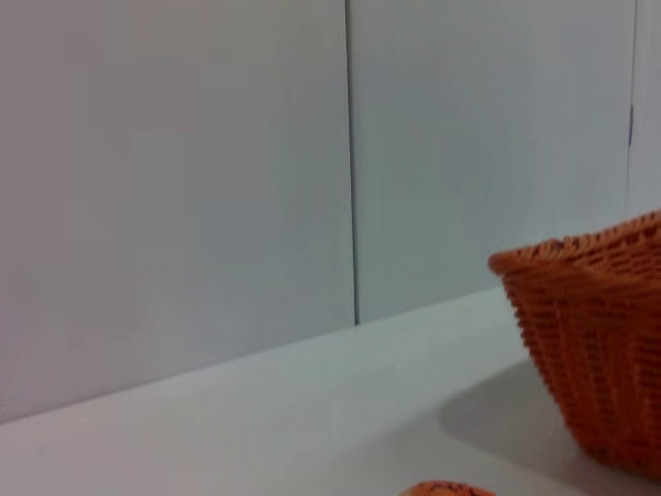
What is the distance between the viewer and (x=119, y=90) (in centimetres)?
41.3

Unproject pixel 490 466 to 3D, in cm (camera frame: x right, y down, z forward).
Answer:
(9.1, 11.8, 34.6)

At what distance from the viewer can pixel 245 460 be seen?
36.0 cm

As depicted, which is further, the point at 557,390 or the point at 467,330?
the point at 467,330

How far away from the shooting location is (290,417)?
0.407 metres

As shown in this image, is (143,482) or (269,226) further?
(269,226)

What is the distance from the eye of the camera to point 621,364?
0.303 metres

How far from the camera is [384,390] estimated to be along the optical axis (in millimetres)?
441

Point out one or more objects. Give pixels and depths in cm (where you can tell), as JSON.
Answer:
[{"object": "pale grey wall", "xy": [177, 186], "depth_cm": 44.9}, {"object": "egg yolk pastry", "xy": [446, 488]}, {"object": "orange basket", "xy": [594, 342], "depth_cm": 30.8}, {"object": "broad white desk", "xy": [311, 414], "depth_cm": 41.1}]

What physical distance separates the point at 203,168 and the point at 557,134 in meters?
0.393

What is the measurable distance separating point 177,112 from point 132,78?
0.120 ft

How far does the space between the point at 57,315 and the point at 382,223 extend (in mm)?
276

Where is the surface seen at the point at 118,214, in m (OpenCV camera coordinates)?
(-0.139, -0.025, 0.430)

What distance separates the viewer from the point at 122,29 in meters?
0.406

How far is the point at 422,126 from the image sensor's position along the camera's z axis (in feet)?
1.837

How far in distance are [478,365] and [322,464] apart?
176mm

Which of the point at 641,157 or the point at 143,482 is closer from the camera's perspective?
the point at 143,482

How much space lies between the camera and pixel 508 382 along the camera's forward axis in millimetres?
447
